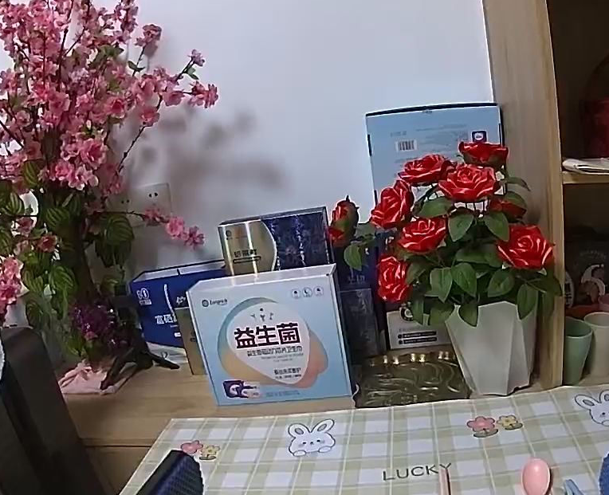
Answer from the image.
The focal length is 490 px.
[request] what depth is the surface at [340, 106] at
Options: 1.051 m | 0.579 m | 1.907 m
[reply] 1.051 m
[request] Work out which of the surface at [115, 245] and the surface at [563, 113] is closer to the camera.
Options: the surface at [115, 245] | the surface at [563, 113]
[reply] the surface at [563, 113]
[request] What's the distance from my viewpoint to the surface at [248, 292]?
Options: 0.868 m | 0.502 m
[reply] 0.868 m
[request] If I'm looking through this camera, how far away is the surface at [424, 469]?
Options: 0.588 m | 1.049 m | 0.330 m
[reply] 0.588 m
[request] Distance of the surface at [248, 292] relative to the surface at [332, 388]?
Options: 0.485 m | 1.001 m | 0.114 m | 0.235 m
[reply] 0.235 m
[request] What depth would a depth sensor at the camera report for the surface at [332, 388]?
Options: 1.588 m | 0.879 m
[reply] 0.879 m
